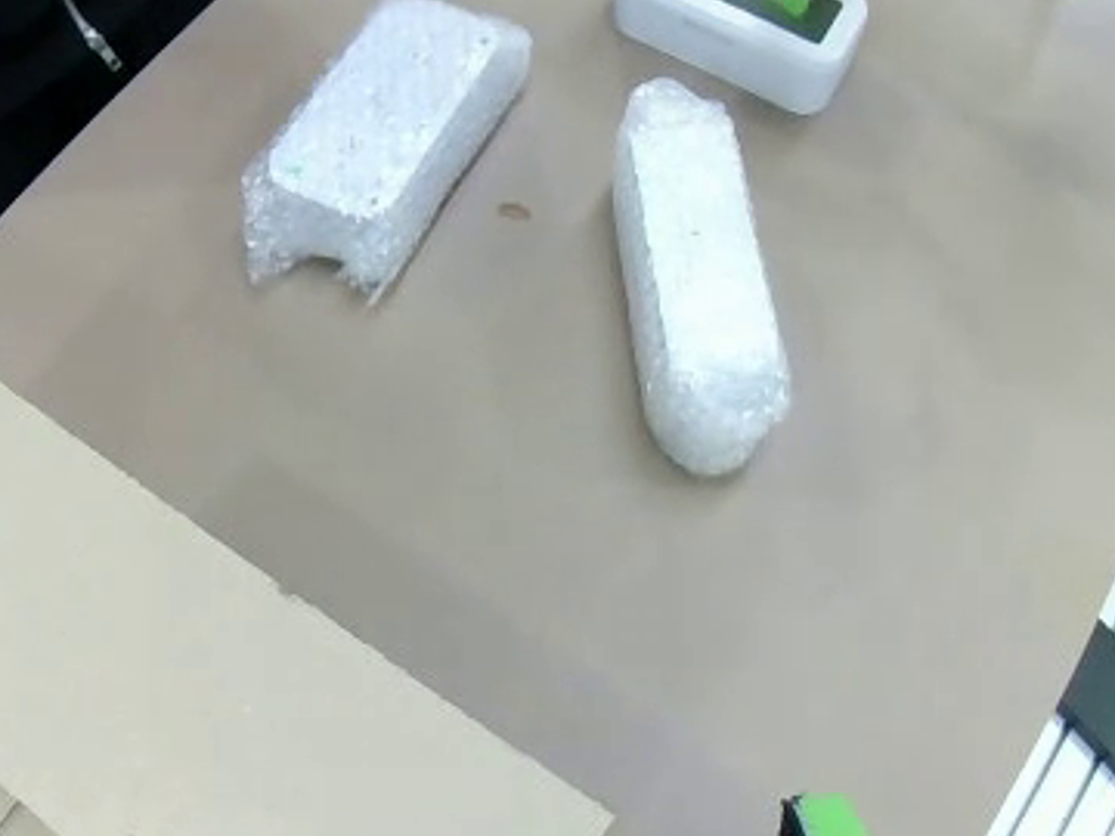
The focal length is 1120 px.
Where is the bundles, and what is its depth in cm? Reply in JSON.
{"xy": [388, 140], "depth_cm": 51.7}
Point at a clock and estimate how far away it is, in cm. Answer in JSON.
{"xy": [744, 10], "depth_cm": 53.3}
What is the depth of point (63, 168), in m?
0.593
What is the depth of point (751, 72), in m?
0.557
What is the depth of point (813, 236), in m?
0.541
